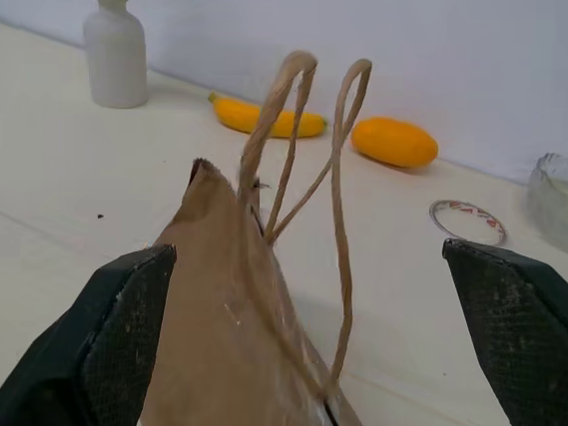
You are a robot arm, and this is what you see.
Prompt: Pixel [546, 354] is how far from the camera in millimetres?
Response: 67 millimetres

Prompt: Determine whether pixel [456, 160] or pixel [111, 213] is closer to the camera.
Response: pixel [111, 213]

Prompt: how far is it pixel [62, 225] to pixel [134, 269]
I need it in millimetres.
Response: 315 millimetres

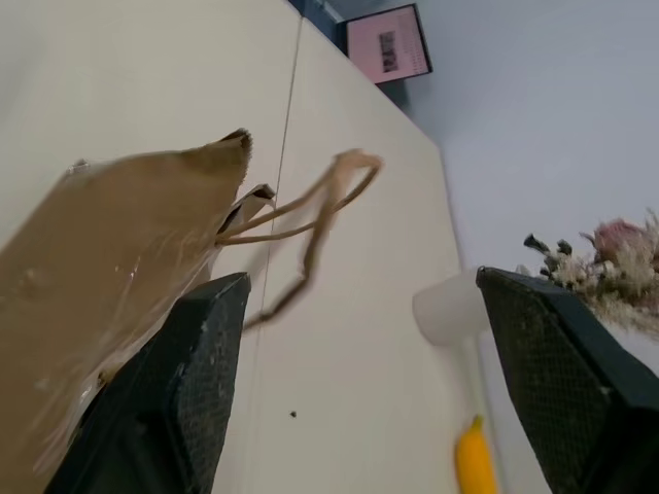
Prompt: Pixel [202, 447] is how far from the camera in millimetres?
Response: 68 millimetres

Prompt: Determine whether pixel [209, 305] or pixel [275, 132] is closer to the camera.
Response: pixel [209, 305]

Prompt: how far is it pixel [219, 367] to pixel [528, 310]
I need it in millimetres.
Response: 61 millimetres

